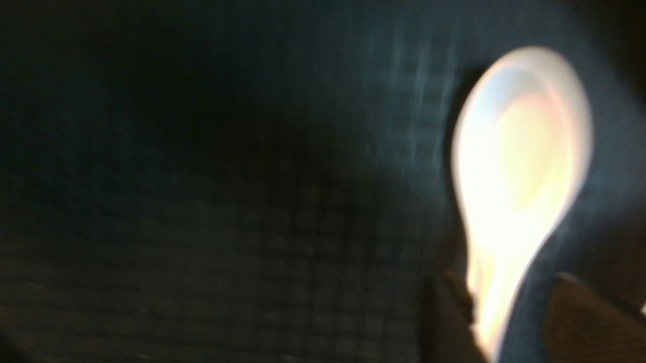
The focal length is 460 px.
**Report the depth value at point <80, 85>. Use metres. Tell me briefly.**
The distance between the lens and point <80, 85> is 0.18 m.

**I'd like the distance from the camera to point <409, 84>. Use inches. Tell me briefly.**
Point <409, 84> is at a depth of 7 in.

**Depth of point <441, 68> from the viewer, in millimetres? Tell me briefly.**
From where the picture was taken, point <441, 68> is about 172 mm away.

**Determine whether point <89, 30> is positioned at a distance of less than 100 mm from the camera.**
No.

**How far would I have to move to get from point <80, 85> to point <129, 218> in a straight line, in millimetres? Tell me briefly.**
The Euclidean distance from point <80, 85> to point <129, 218> measures 55 mm.

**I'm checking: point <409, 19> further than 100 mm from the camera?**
Yes.

